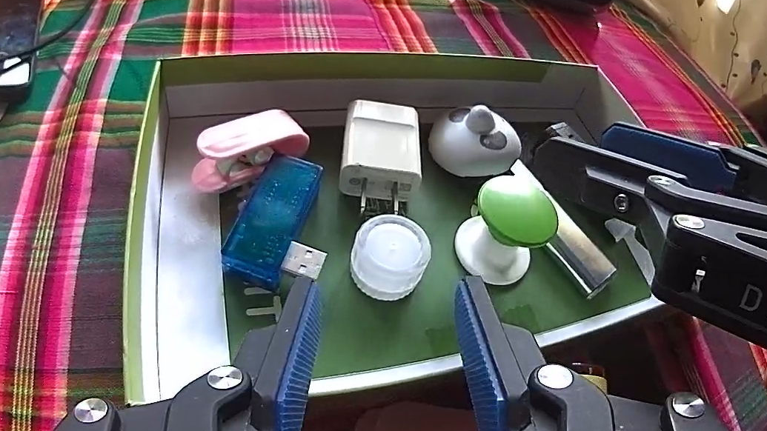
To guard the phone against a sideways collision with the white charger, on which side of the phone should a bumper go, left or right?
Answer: Right
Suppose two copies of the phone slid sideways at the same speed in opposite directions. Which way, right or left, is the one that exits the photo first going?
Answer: Left
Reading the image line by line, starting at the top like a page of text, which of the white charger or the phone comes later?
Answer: The white charger
